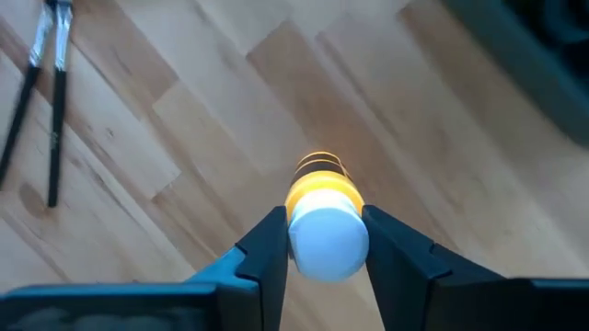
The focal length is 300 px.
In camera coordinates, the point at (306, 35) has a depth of 19.6 cm.
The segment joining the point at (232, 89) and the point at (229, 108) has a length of 1.3 cm.
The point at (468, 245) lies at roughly 20.8 cm from the camera.
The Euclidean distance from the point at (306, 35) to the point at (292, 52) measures 1.4 cm.
